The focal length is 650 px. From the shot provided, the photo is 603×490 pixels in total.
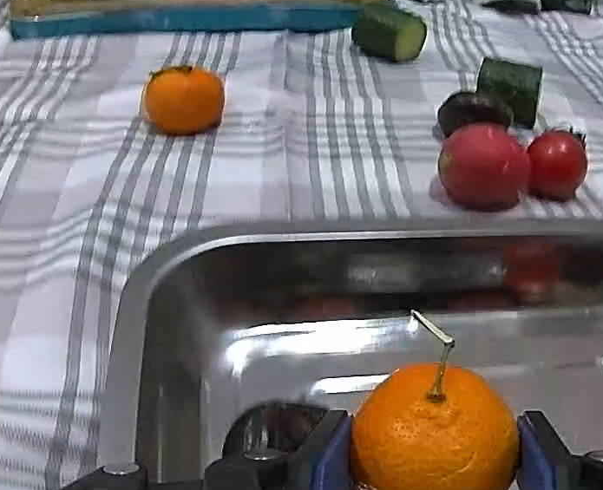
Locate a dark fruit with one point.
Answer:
[475,112]

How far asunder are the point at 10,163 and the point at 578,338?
0.284 metres

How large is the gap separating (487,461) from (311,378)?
0.119 metres

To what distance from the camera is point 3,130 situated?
33.3cm

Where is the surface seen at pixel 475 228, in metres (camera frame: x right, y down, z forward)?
(0.071, -0.007, 0.260)

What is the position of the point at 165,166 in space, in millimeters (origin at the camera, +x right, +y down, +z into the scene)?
(-65, -37, 300)

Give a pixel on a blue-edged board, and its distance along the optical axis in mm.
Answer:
(174,18), 443 mm

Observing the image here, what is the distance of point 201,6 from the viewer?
439mm

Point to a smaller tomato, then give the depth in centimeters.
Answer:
[558,164], 29.1 centimeters

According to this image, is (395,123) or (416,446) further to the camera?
(395,123)

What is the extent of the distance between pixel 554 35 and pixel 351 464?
1.549 ft

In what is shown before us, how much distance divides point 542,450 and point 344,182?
209 mm

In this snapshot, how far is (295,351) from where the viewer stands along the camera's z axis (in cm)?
24.7

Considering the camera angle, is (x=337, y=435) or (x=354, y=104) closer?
(x=337, y=435)

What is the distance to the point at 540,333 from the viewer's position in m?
0.256

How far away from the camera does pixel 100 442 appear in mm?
175

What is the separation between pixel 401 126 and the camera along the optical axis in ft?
1.156

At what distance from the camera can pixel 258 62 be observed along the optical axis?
0.395 meters

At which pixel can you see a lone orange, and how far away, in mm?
[183,101], 324 mm

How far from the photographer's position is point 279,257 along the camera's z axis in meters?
0.252

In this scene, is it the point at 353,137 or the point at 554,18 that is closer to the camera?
the point at 353,137

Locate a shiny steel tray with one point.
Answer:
[348, 252]
